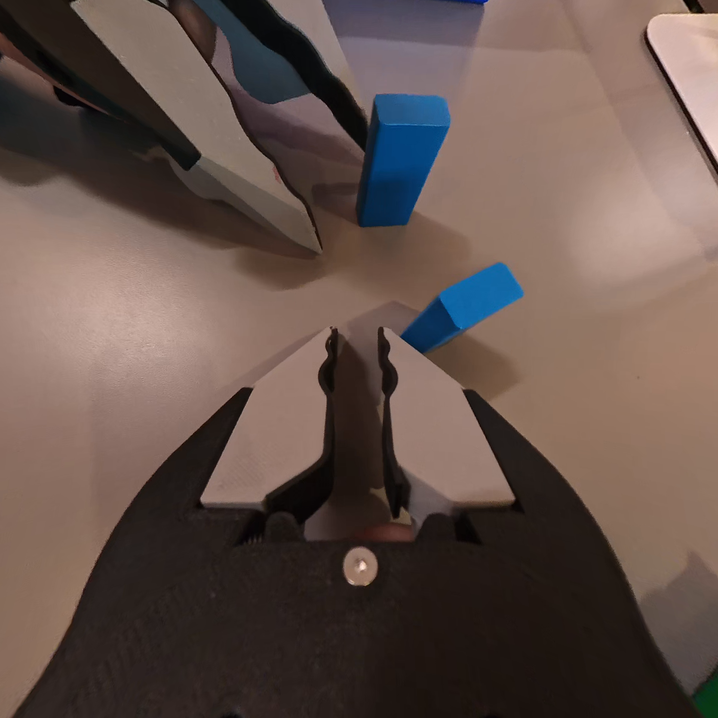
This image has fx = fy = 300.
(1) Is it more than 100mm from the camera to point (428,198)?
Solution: Yes
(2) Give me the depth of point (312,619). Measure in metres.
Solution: 0.044m
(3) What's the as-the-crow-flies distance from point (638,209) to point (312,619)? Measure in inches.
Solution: 11.3in
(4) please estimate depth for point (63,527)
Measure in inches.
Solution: 4.8in
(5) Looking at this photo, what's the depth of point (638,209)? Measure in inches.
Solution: 8.0in
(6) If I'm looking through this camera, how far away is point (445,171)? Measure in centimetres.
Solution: 18.9cm
